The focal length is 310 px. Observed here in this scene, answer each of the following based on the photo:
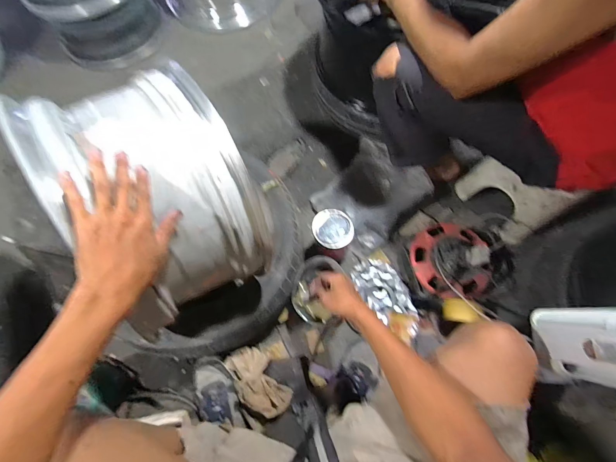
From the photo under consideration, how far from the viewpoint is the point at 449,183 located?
92.5 centimetres

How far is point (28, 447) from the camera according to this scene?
254mm

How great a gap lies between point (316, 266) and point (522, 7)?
0.625 meters

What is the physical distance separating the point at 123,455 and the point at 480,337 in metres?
0.491

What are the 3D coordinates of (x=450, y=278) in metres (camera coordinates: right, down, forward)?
(0.346, 0.115, 0.747)

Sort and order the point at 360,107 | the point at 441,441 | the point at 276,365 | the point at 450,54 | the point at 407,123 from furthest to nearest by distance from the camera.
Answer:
the point at 360,107, the point at 276,365, the point at 407,123, the point at 450,54, the point at 441,441

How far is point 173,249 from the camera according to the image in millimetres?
455

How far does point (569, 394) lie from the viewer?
0.532 metres

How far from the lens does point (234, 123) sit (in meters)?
1.040

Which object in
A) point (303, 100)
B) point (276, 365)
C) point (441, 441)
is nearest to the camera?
point (441, 441)

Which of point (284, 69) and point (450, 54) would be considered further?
point (284, 69)

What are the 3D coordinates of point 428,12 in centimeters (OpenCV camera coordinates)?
(20.9, -37.9, 53.3)

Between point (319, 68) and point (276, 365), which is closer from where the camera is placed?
point (276, 365)

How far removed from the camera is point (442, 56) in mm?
518

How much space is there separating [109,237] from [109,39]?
4.157ft

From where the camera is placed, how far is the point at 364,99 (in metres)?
0.877

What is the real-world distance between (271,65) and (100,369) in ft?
3.590

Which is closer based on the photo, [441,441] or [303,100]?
[441,441]

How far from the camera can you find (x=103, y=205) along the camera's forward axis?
0.348 m

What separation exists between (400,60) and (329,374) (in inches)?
28.23

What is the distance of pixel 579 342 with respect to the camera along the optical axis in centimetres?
43.2

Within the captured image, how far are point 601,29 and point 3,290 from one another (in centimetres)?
130.4

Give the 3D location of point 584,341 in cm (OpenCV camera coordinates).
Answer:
(38.1, 15.2, 42.3)
